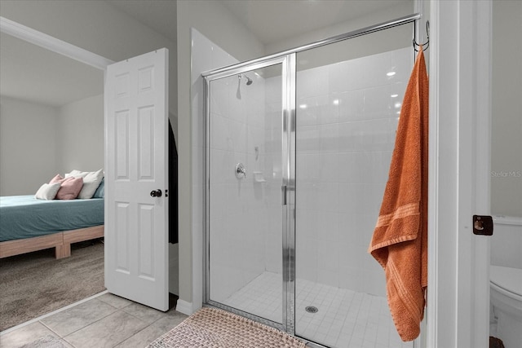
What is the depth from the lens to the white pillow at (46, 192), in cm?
388.7
